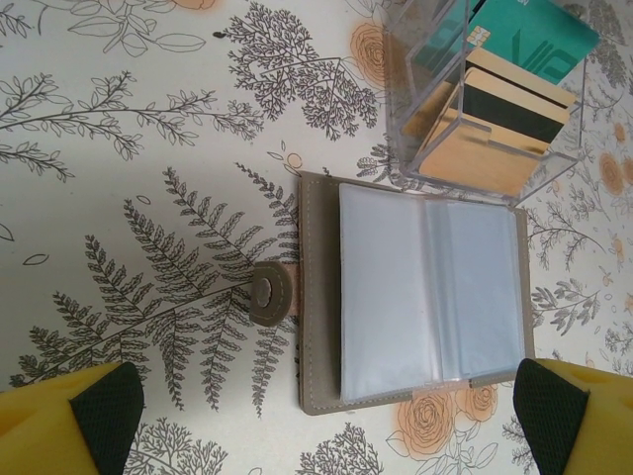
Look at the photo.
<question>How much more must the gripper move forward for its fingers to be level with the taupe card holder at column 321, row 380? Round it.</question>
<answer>approx. 5 centimeters</answer>
